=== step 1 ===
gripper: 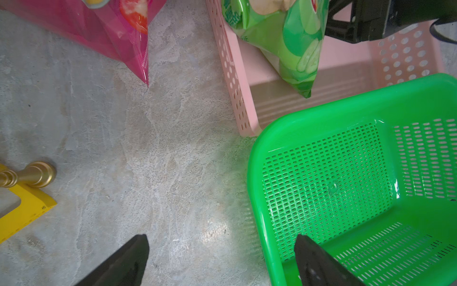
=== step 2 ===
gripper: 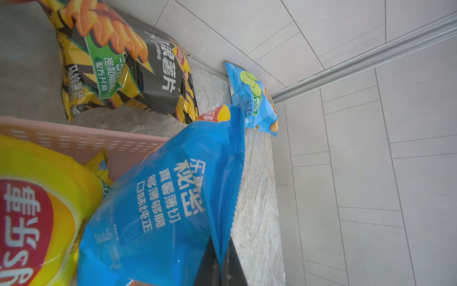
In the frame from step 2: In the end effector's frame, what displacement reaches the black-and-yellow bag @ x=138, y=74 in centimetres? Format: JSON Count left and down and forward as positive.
{"left_cm": 10.5, "down_cm": -7.5, "forward_cm": 15.1}
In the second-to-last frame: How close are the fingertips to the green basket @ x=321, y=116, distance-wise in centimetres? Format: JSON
{"answer_cm": 15.8}
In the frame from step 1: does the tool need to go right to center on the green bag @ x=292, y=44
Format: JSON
{"answer": true}
